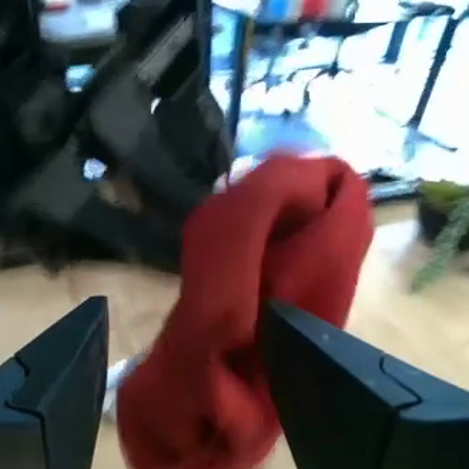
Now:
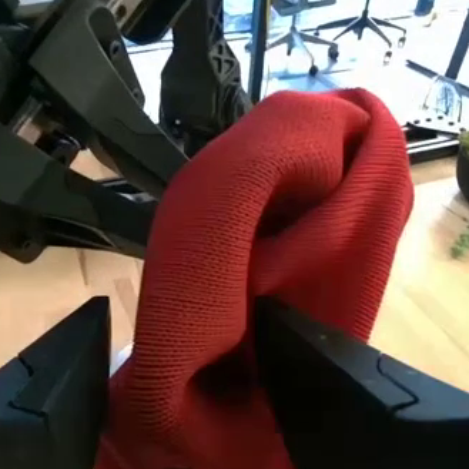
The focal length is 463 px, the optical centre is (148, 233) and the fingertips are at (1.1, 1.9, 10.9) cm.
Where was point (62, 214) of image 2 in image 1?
[99, 230]
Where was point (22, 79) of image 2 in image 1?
[69, 122]
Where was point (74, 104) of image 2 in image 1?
[116, 146]
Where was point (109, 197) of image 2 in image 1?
[132, 217]
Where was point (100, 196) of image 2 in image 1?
[127, 216]
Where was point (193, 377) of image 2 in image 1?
[217, 356]
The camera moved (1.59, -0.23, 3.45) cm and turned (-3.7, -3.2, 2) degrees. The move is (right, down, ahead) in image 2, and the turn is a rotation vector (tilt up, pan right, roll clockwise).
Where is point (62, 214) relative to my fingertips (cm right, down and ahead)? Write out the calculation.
In image 1: (99, 230)
Lens distortion: small
Without the rotation = (99, 230) rotated by (3.7, 3.2, -2) degrees = (124, 201)
Disparity in x = 124 - 62 = 62 px
Pixels from centre = 124 - 148 = -24 px
Depth = (focal length * move right - pixels from centre * move ahead) / disparity = (463 * 1.59 - (-24) * 3.45) / 62 = (736.17 - (-82.8)) / 62 = 818.97 / 62 = 13.2 cm
Right of the camera = (x - centre x) * depth / focal length = (62 - 148) * 13.2 / 463 = -2.5 cm
Down from the camera = (y - centre y) * depth / focal length = (214 - 233) * 13.2 / 463 = -0.5 cm
Offset = (right, down, depth) - fingertips = (-2.5, -0.5, 13.2) - (1.1, 1.9, 10.9) = (-3.6, -2.4, 2.3) cm
Is that point where the fingertips would close? no
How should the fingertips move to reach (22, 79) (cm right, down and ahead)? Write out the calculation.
In image 1: (69, 122)
Lens distortion: small
Without the rotation = (69, 122) rotated by (3.7, 3.2, -2) degrees = (90, 93)
Disparity in x = 90 - 22 = 68 px
Pixels from centre = 90 - 148 = -58 px
Depth = (focal length * move right - pixels from centre * move ahead) / disparity = (463 * 1.59 - (-58) * 3.45) / 68 = (736.17 - (-200.1)) / 68 = 936.27 / 68 = 13.8 cm
Right of the camera = (x - centre x) * depth / focal length = (22 - 148) * 13.8 / 463 = -3.8 cm
Down from the camera = (y - centre y) * depth / focal length = (79 - 233) * 13.8 / 463 = -4.6 cm
Offset = (right, down, depth) - fingertips = (-3.8, -4.6, 13.8) - (1.1, 1.9, 10.9) = (-4.9, -6.5, 2.9) cm
Is that point where the fingertips would close? no
